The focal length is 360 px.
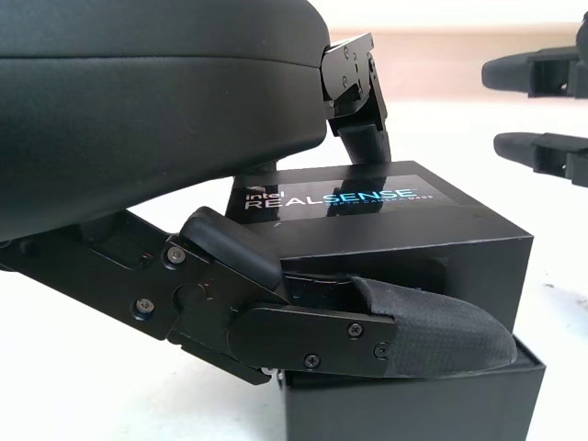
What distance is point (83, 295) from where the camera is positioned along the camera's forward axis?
7.5 centimetres

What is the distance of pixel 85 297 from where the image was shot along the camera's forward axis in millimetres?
75
